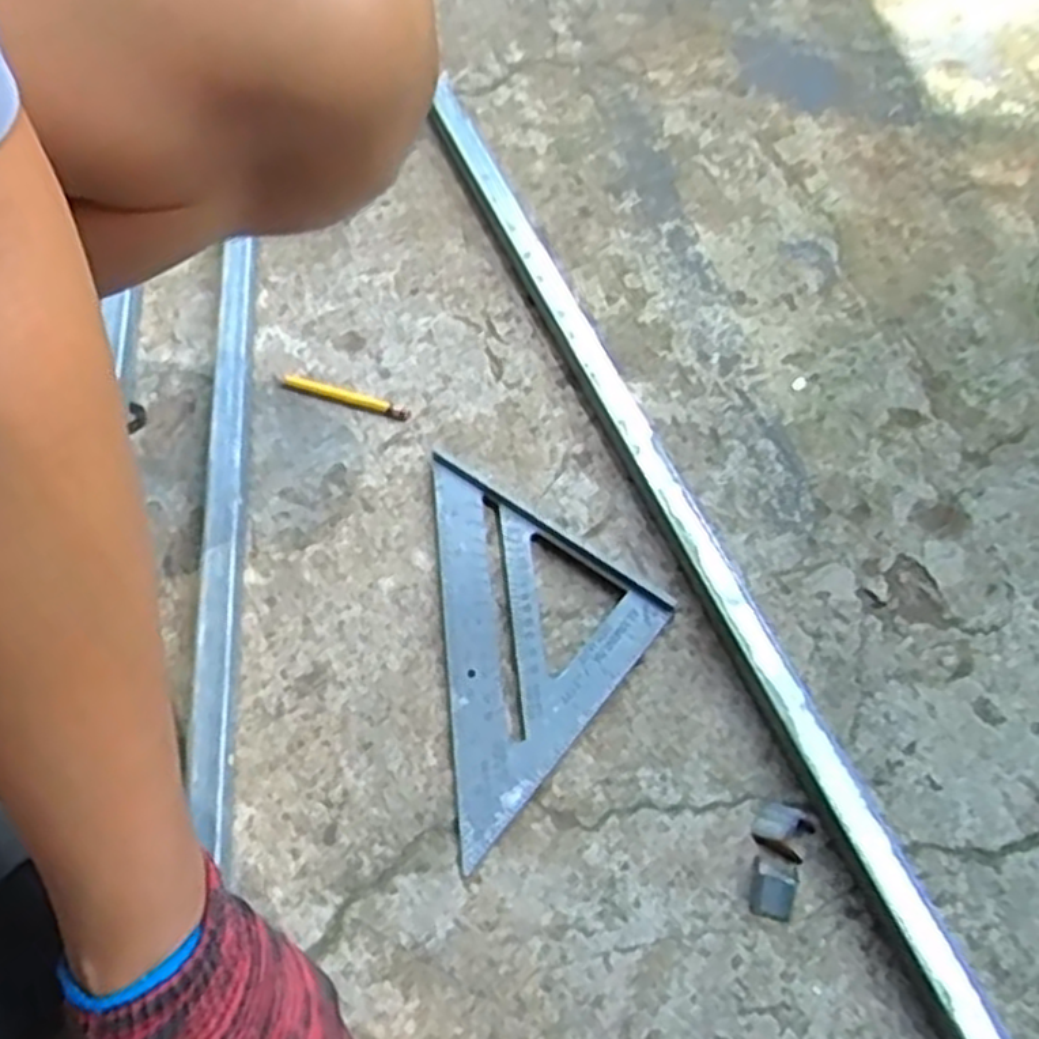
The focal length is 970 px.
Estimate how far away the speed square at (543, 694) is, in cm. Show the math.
Opposite edges: (438, 451), (468, 877)
Physical span ≈ 23.7 cm
Span in the image = √((468 - 438)² + (877 - 451)²) = 427 px
Distance = focal length · physical span / span in the image = 970 · 23.7 / 427 = 53.8 cm
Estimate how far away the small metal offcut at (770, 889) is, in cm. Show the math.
Opposite edges: (777, 862), (764, 917)
Physical span ≈ 2.7 cm
Span in the image = √((777 - 764)² + (917 - 862)²) = 57 px
Distance = focal length · physical span / span in the image = 970 · 2.7 / 57 = 45.9 cm
